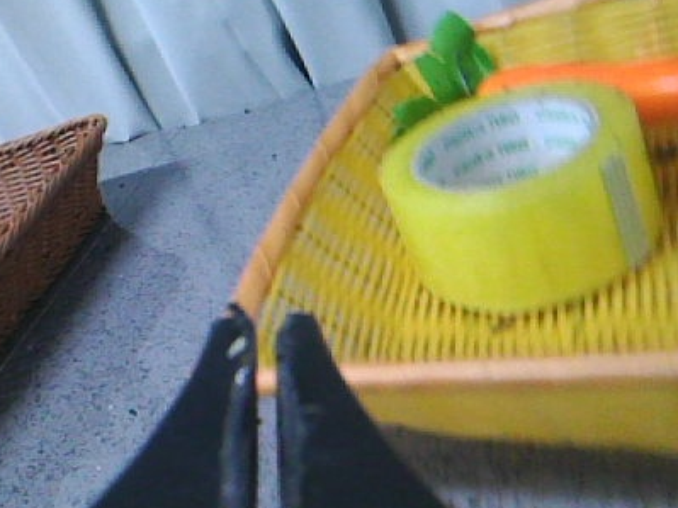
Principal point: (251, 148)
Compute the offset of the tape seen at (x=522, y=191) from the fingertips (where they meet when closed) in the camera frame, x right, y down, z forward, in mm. (105, -15, 209)
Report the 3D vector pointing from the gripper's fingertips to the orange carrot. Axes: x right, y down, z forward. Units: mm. (186, -58, 250)
